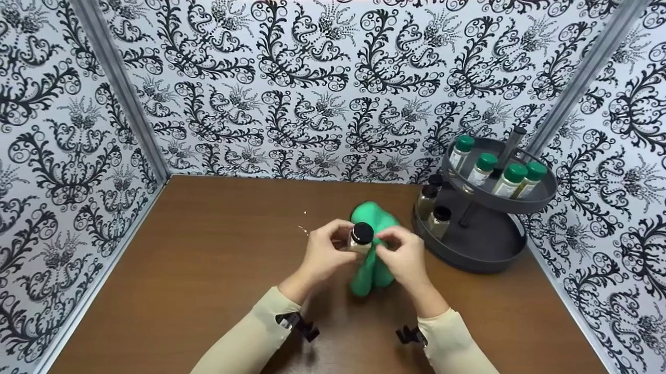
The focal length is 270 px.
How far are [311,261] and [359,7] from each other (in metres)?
0.534

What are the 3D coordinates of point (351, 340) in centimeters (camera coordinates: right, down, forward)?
(4.3, 33.3, 57.8)

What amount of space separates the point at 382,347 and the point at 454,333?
17.8cm

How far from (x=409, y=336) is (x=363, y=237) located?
20.5 centimetres

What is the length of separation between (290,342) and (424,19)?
2.472 ft

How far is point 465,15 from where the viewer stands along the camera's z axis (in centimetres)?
59.7

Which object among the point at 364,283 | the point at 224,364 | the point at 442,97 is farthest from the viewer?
the point at 442,97

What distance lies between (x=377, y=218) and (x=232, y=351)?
0.364 metres

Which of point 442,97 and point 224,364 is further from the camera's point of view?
point 442,97

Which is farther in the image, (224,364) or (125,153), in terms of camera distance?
(125,153)

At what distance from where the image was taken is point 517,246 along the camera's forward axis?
727mm

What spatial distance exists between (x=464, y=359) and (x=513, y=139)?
1.525 feet

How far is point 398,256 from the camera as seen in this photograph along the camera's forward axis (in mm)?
503

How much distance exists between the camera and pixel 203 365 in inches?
17.82

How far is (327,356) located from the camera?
0.552 meters

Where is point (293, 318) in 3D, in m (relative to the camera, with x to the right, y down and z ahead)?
(-0.067, 0.237, 0.480)

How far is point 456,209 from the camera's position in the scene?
80.6 centimetres

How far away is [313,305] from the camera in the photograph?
61.7 cm

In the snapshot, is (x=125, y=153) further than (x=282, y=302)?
Yes

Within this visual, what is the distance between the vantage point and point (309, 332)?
0.491 m

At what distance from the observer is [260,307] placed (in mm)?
480

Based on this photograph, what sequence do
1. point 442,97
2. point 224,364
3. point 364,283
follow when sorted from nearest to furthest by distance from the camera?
point 224,364, point 364,283, point 442,97

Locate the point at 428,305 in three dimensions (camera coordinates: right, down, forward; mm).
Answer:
(174, 216, 487)
